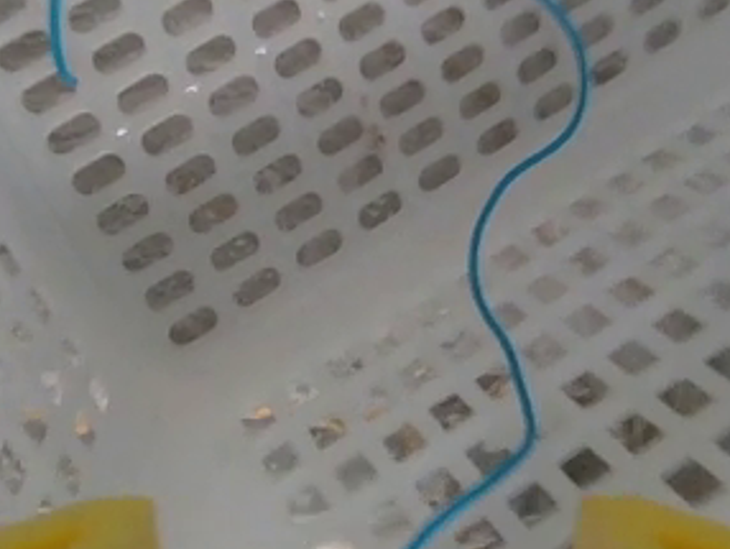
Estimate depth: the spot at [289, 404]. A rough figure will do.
approximately 8 inches
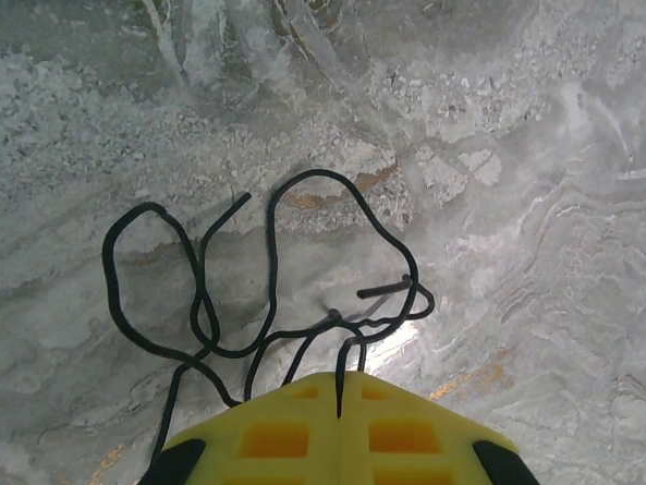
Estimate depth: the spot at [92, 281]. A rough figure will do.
approximately 4 inches
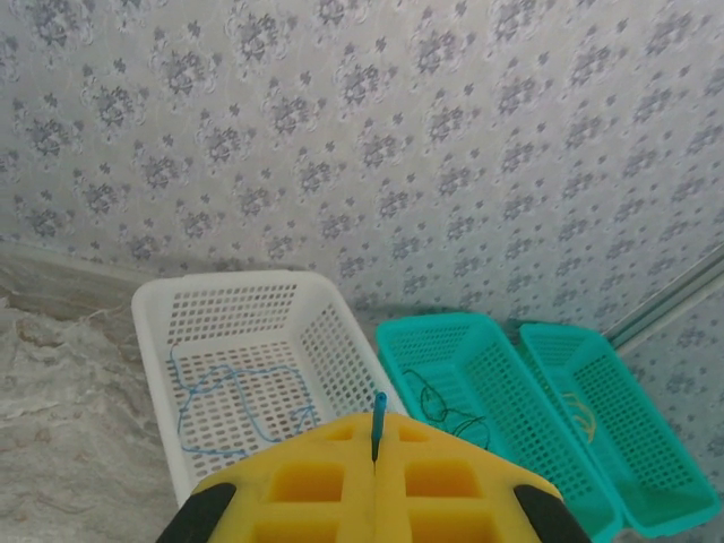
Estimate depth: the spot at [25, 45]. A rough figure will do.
approximately 17 inches
